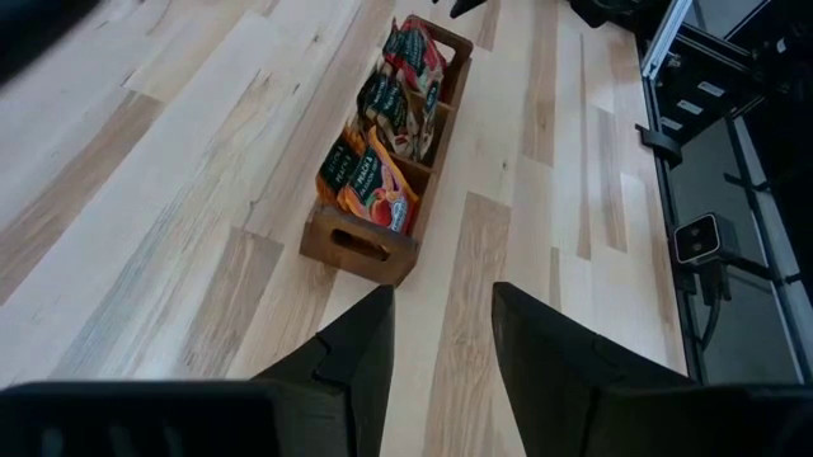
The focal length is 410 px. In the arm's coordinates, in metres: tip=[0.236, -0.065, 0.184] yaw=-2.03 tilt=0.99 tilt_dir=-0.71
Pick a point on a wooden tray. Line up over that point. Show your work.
Wooden tray: at (346, 241)
Spot straight below the gripper: (319, 421)
Gap right in the image ≈ -0.003 m
Gap up in the image ≈ 0.109 m
Image right, in the arm's axes = (cos(yaw), sin(yaw)) = (cos(-2.03), sin(-2.03)) = (-0.443, -0.896)
Image up, in the arm's axes = (-sin(yaw), cos(yaw)) = (0.896, -0.443)
Move = gap right × image right + gap up × image up = -0.003 × (-0.443, -0.896) + 0.109 × (0.896, -0.443) = (0.099, -0.046) m
Target = tip + move = (0.236, -0.065) + (0.099, -0.046) = (0.335, -0.111) m
Distance to move = √(0.099² + (-0.046)²) = 0.109 m
Lined up before the move (within 0.02 m)? 0.109 ≥ 0.02, so no
